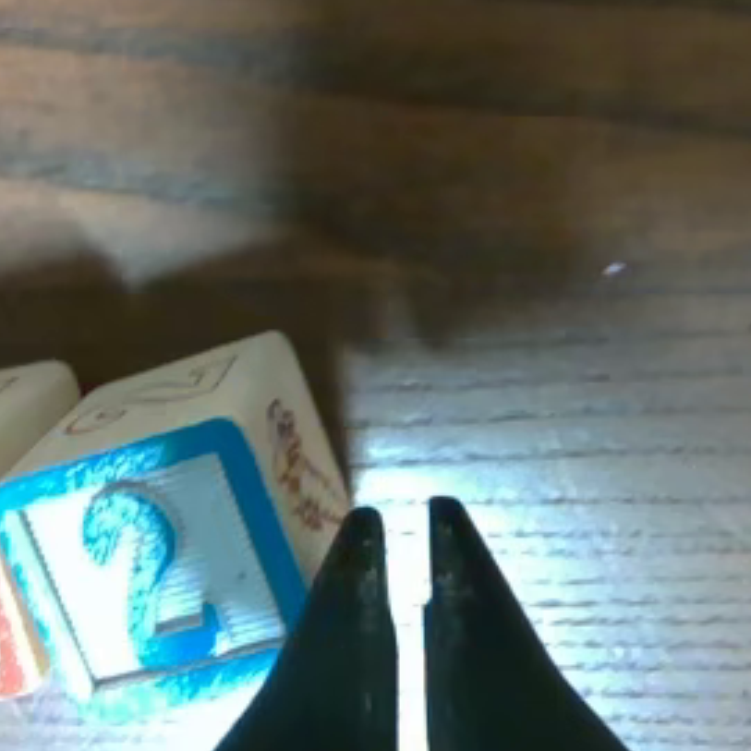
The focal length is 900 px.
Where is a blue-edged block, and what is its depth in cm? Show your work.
Position in the image: (145, 541)
Opposite edges: (117, 449), (194, 701)
Span in pixels = sqrt((194 - 117)^2 + (701 - 449)^2) = 264 px
Real span: about 2.9 cm
Depth = focal length * real span / span in pixels = 900 * 2.9 / 264 = 9.9 cm
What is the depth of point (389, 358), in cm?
11.8
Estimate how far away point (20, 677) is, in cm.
9.7
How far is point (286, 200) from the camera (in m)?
0.115
